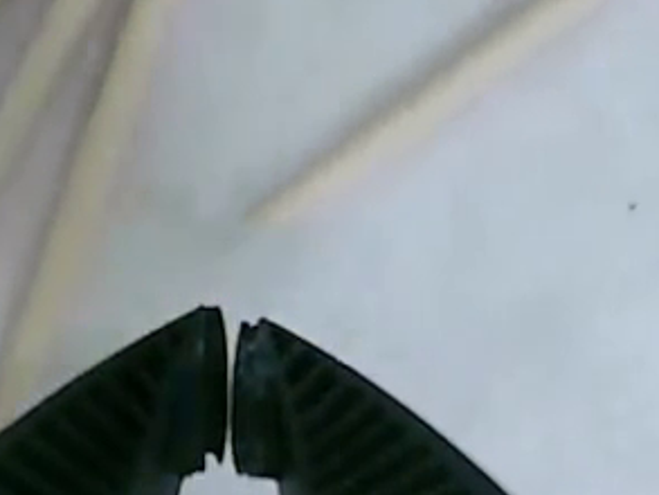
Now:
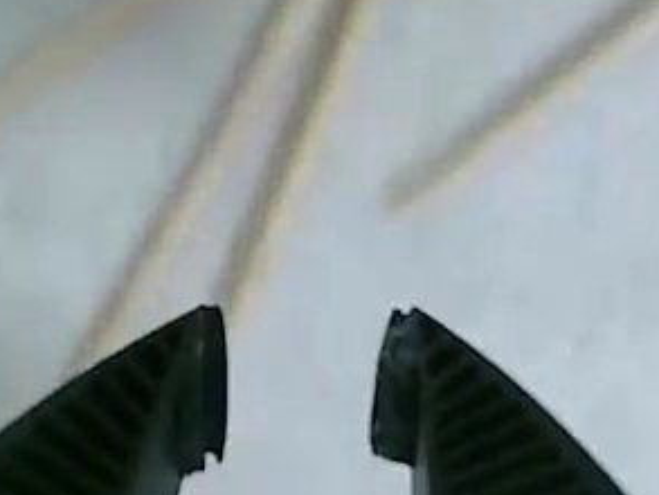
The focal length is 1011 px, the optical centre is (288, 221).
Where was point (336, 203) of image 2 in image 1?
[155, 221]
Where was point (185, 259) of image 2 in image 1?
out of view
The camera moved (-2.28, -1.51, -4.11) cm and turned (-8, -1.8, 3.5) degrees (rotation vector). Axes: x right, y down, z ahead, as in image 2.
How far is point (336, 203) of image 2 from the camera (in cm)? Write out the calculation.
Match in image 1: (155, 221)
Lens distortion: small
With the camera's turn undone = (155, 221) rotated by (8, 1.8, -3.5) degrees = (182, 86)
Shift in x = 182 - 336 = -154 px
Pixels from centre = 182 - 288 = -106 px
Depth = (focal length · move right - pixels from centre · move ahead) / shift = (1011 · (-2.28) - (-106) · (-4.11)) / (-154) = (-2305.08 - 435.66) / (-154) = -2740.74 / (-154) = 17.8 cm
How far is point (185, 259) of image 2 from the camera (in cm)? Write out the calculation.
Match in image 1: out of view, so can't triangulate
Depth by eye ≈ 18.2 cm
